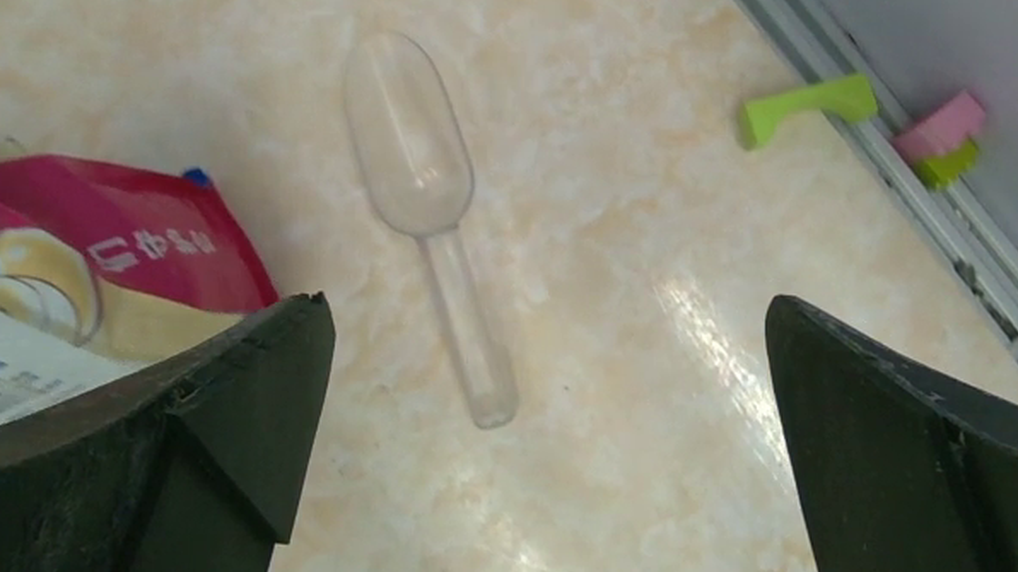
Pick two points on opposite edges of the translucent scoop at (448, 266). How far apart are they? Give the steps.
Real size ≈ 25.3 cm
Edges: (372, 36), (501, 423)
Apparent size = √((501 - 372)² + (423 - 36)²) = 408 px
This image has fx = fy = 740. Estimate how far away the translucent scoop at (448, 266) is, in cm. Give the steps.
Distance from the camera = focal length · real size / apparent size = 740 · 25.3 / 408 = 45.9 cm
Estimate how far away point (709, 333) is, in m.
0.435
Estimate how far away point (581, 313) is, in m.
0.438
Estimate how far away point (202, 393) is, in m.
0.095
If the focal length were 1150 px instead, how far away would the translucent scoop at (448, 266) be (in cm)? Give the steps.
Distance from the camera = focal length · real size / apparent size = 1150 · 25.3 / 408 = 71.3 cm
